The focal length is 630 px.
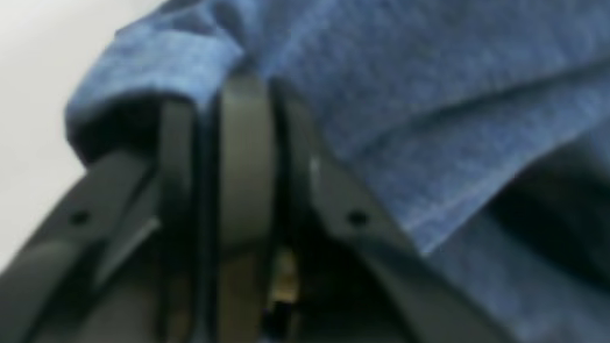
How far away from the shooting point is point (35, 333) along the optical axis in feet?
0.206

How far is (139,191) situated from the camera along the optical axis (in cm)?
9.2

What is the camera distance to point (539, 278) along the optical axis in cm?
16.7

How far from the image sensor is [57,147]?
0.186m

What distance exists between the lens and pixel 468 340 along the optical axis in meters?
0.068

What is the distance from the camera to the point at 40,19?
0.176m

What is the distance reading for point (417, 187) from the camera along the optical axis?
14.1 centimetres

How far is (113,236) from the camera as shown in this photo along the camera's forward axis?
0.270 feet

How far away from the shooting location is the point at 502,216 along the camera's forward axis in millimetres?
166
